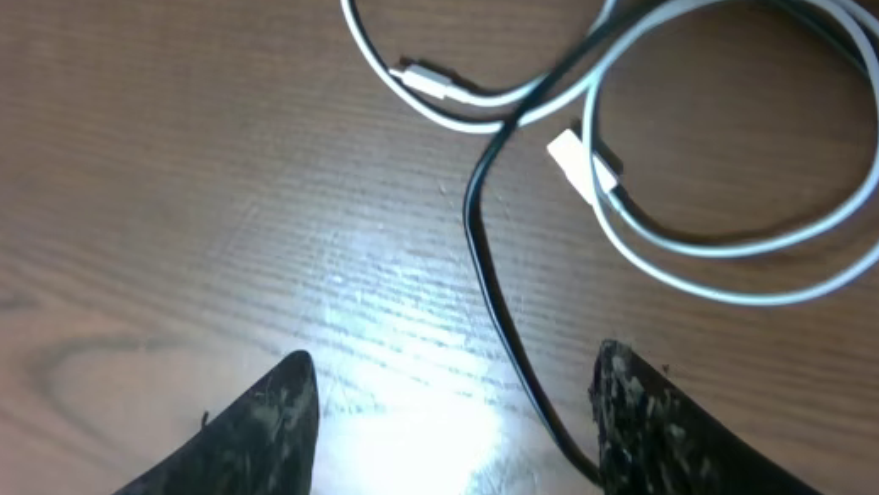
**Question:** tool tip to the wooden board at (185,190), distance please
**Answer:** Roughly 193mm

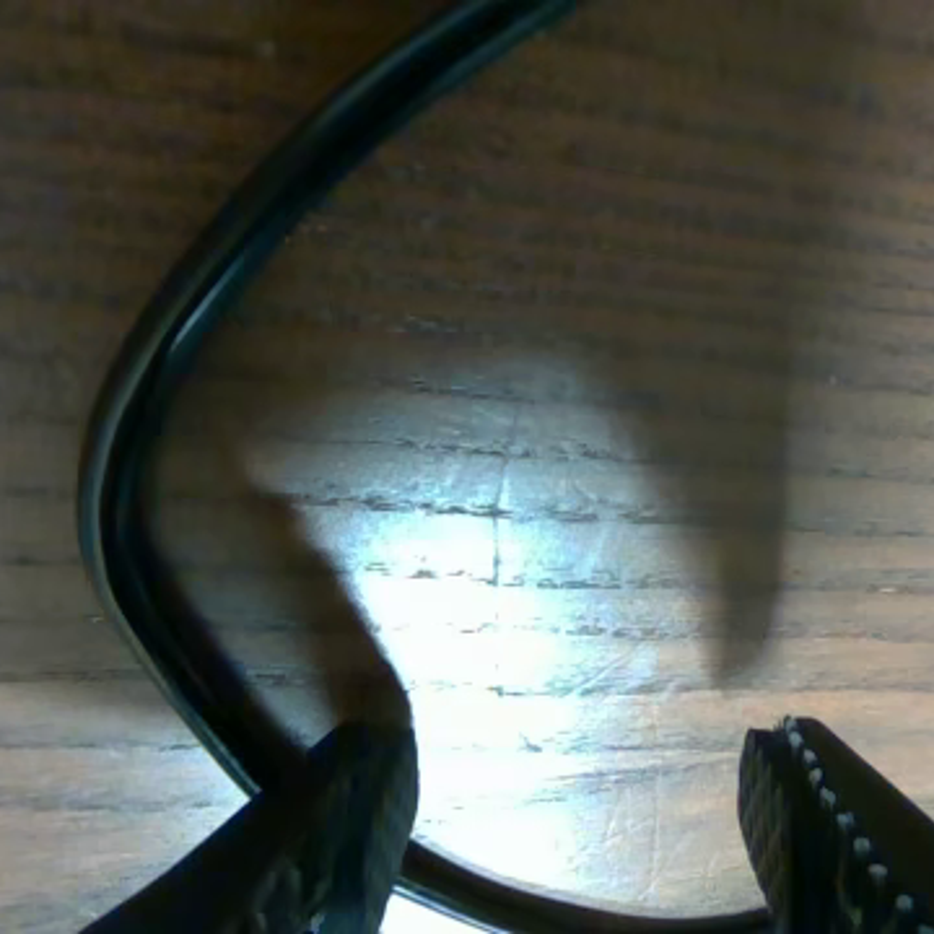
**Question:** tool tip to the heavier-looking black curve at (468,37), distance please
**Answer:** Roughly 74mm

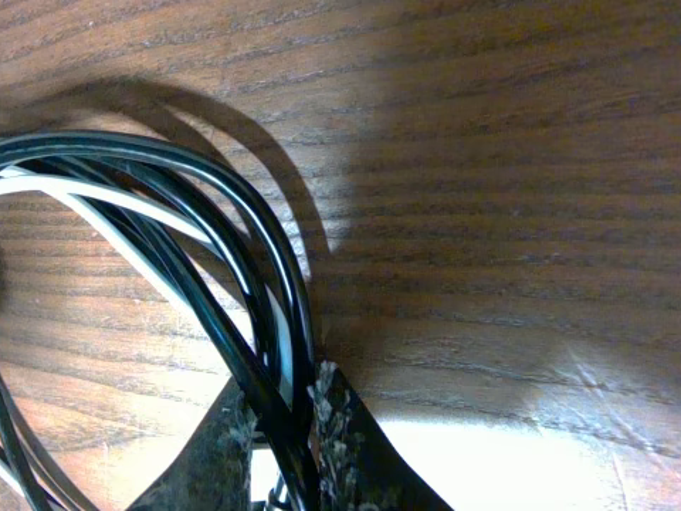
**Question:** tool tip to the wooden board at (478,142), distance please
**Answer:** Roughly 65mm

